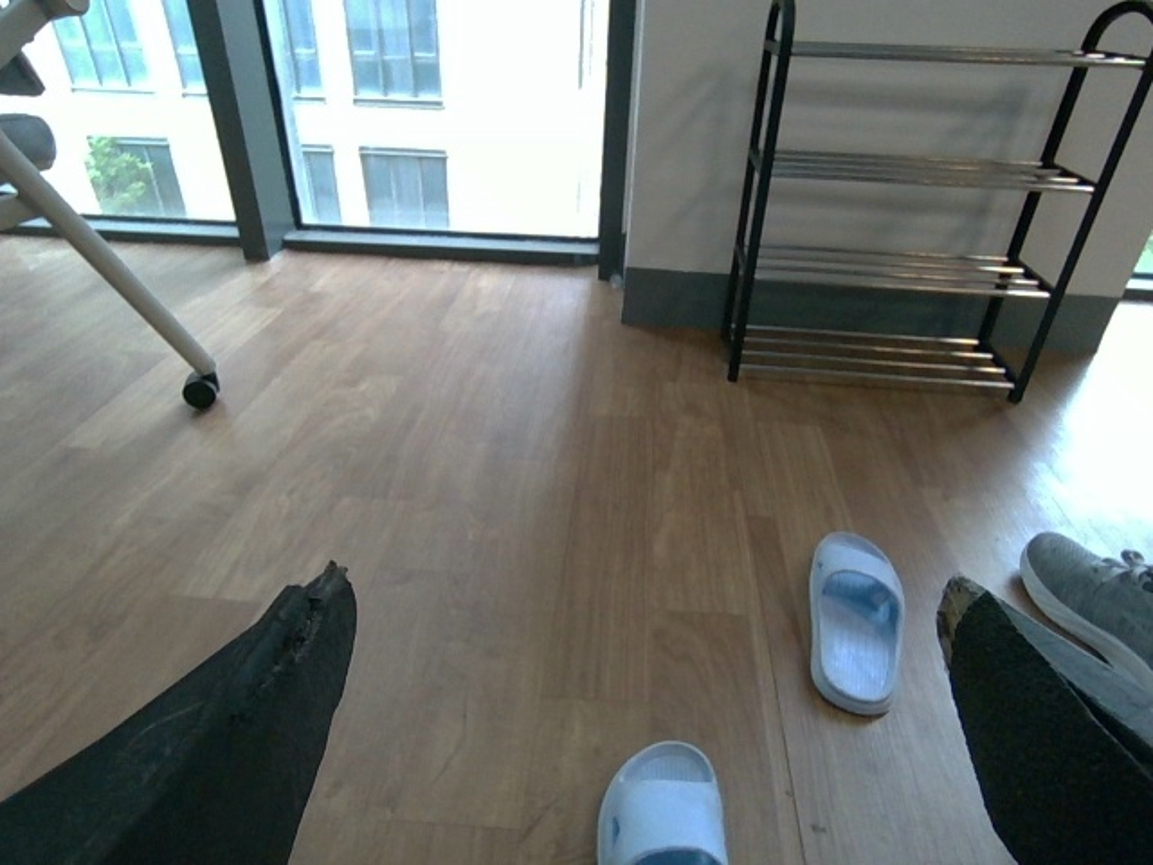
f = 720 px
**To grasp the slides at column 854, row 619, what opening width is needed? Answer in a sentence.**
The slides at column 854, row 619 has a width of 9.1 centimeters.

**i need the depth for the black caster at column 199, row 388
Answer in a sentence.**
The black caster at column 199, row 388 lies at roughly 115.0 centimeters from the camera.

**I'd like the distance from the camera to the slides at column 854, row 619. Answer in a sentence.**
The slides at column 854, row 619 appears at a camera distance of 73.7 centimeters.

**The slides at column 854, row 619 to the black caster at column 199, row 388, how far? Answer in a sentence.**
The direct distance between the slides at column 854, row 619 and the black caster at column 199, row 388 works out to 102.0 centimeters.

